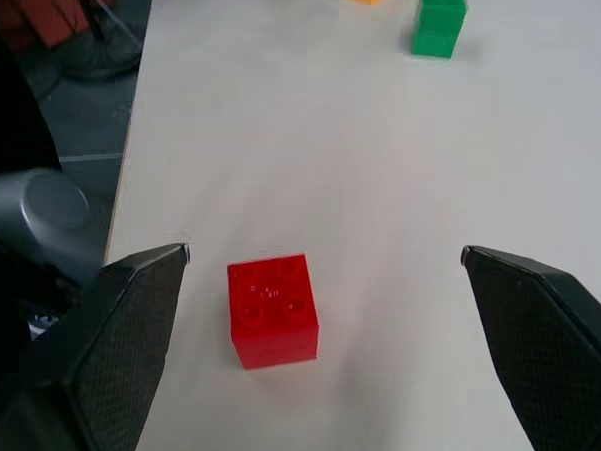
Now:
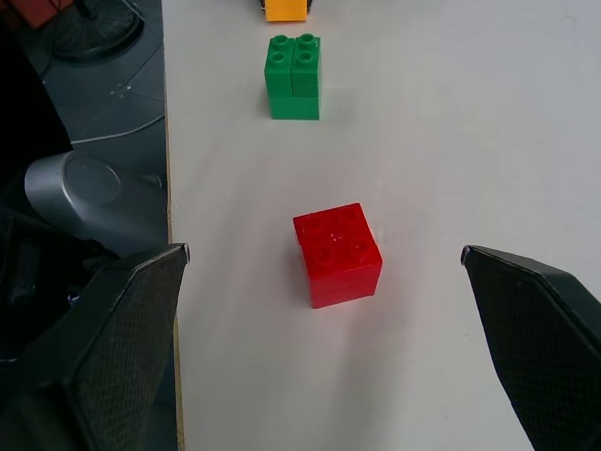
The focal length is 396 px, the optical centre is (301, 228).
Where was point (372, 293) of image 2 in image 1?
[314, 356]
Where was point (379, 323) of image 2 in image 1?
[319, 394]
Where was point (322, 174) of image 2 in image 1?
[280, 216]
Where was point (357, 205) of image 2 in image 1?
[302, 257]
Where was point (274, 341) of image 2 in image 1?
[195, 406]
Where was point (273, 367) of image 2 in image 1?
[188, 438]
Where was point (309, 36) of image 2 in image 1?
moved
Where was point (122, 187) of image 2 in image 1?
[91, 210]
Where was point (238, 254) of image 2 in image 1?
hidden
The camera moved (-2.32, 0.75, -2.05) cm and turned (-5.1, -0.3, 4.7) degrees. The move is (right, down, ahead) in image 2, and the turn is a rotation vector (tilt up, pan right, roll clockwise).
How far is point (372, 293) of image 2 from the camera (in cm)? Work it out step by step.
Match in image 1: (314, 356)
Lens distortion: small
With the camera's turn undone = (314, 356) rotated by (5.1, 0.3, -4.7) degrees = (325, 317)
Parallax in x = 325 - 372 = -47 px
Pixels from centre = 325 - 301 = 24 px
Depth = (focal length · move right - pixels from centre · move ahead) / parallax = (396 · (-2.32) - 24 · (-2.05)) / (-47) = (-918.72 - (-49.2)) / (-47) = -869.52 / (-47) = 18.5 cm
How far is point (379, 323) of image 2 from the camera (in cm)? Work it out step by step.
Match in image 1: (319, 394)
Lens distortion: small
With the camera's turn undone = (319, 394) rotated by (5.1, 0.3, -4.7) degrees = (332, 352)
Parallax in x = 332 - 379 = -47 px
Pixels from centre = 332 - 301 = 31 px
Depth = (focal length · move right - pixels from centre · move ahead) / parallax = (396 · (-2.32) - 31 · (-2.05)) / (-47) = (-918.72 - (-63.55)) / (-47) = -855.17 / (-47) = 18.2 cm
